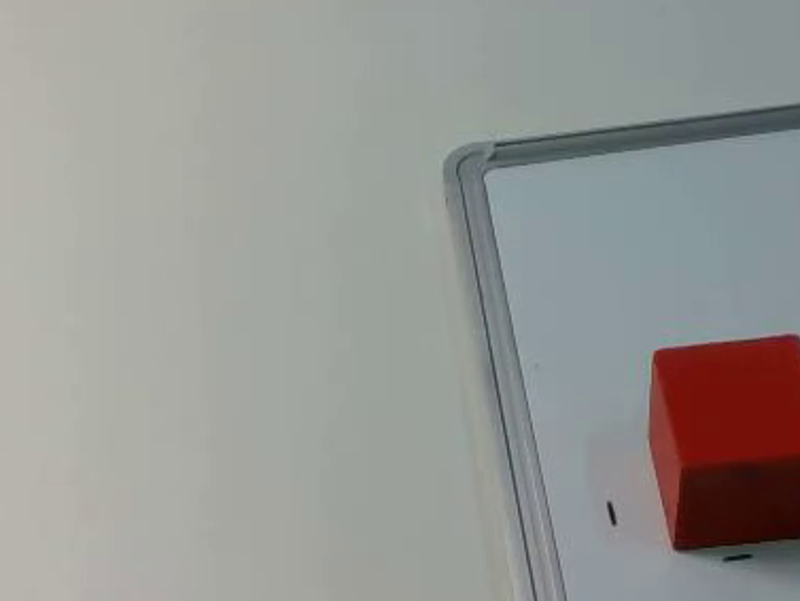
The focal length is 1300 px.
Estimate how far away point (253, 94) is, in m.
0.638
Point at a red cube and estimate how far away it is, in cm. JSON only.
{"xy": [739, 430], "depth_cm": 40.9}
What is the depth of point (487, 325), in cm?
52.1
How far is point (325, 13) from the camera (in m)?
0.682
